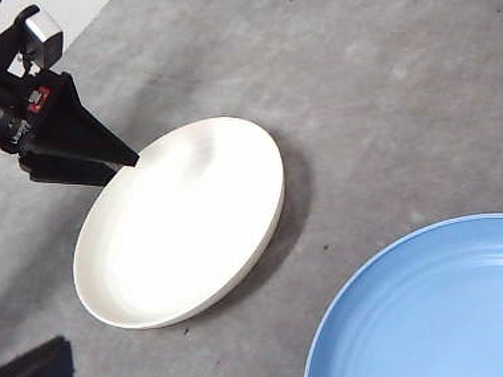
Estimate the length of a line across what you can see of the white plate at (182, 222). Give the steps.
Physical size ≈ 19.5 cm
Opposite edges: (92, 312), (269, 136)
Apparent size = √((269 - 92)² + (312 - 136)²) = 250 px
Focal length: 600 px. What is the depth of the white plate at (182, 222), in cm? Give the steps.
Distance = focal length × physical size / apparent size = 600 × 19.5 / 250 = 46.8 cm
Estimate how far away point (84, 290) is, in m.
0.477
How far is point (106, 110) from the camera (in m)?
0.673
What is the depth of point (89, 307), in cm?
45.8
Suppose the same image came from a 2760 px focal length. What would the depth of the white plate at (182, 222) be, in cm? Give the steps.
Distance = focal length × physical size / apparent size = 2760 × 19.5 / 250 = 215.3 cm
